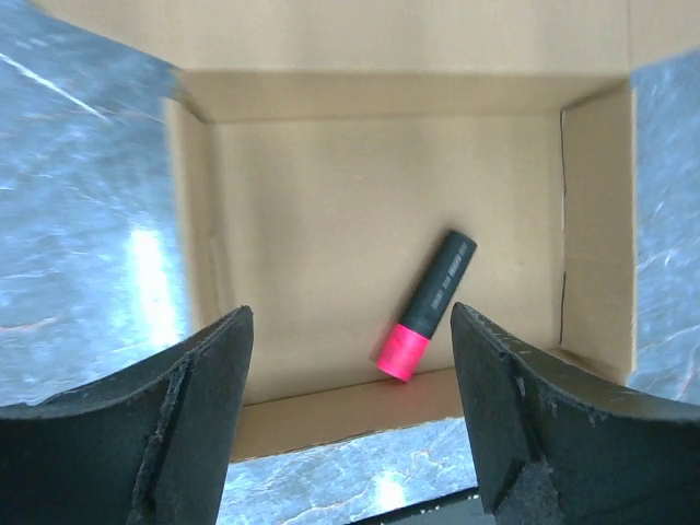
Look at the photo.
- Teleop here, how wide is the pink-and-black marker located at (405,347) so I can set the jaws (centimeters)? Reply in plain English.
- Measured across, the pink-and-black marker located at (405,347) comes to 2.4 centimeters.
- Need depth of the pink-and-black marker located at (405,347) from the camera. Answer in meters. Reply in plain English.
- The range from the camera to the pink-and-black marker located at (405,347) is 0.283 meters.
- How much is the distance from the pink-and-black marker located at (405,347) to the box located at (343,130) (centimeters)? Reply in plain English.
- distance from the pink-and-black marker located at (405,347) to the box located at (343,130) is roughly 14.5 centimeters
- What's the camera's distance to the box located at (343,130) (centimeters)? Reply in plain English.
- The box located at (343,130) lies at roughly 27.1 centimeters from the camera.
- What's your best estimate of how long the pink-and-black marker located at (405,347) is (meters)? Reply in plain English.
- In the real world, the longest dimension of the pink-and-black marker located at (405,347) is about 0.104 meters.
